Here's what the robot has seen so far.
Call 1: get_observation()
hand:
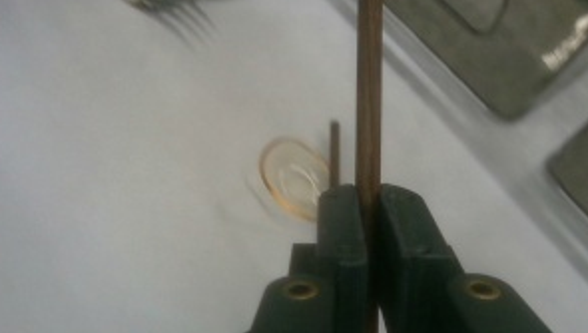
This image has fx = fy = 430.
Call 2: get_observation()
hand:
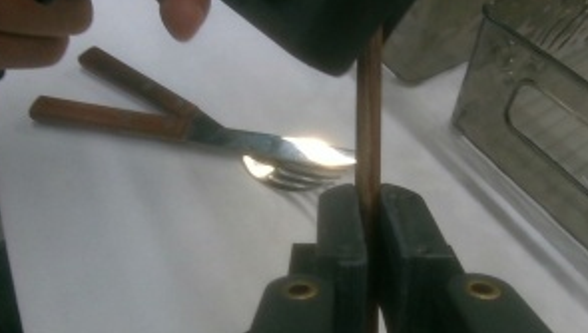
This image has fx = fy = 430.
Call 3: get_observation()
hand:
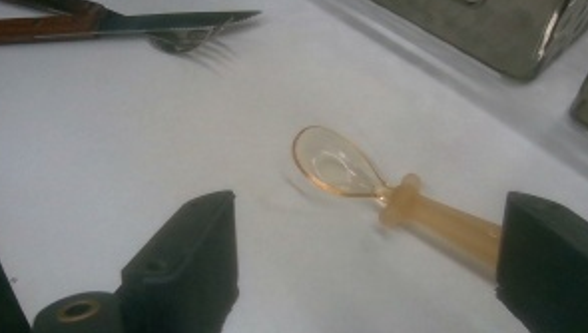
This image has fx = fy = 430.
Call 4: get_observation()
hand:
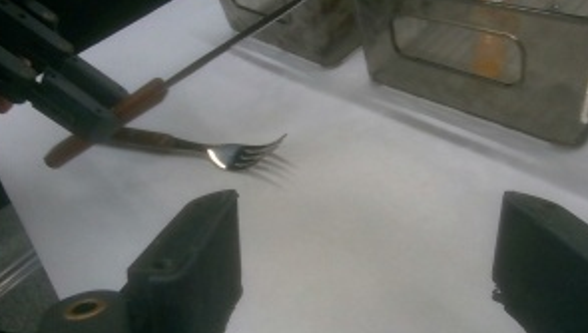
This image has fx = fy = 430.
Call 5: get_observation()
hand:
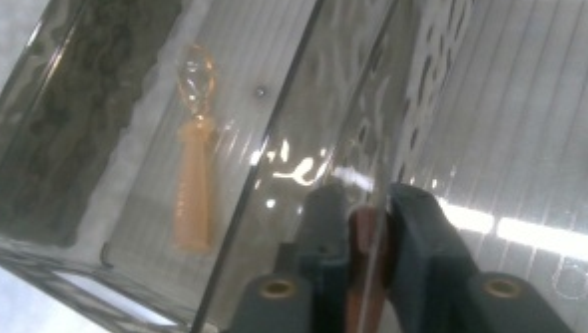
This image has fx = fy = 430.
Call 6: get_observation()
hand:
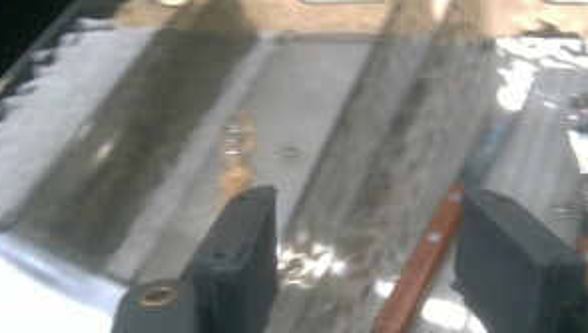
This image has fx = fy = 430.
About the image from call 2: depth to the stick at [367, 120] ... 3.3 inches.
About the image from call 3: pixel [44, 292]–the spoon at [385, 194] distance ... 6.1 inches.
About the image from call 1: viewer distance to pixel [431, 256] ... 2.8 inches.
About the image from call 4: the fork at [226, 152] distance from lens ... 12.0 inches.
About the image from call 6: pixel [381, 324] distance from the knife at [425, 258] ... 1.7 inches.
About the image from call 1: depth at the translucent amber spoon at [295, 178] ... 7.8 inches.
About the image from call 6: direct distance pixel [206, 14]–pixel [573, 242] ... 12.0 inches.
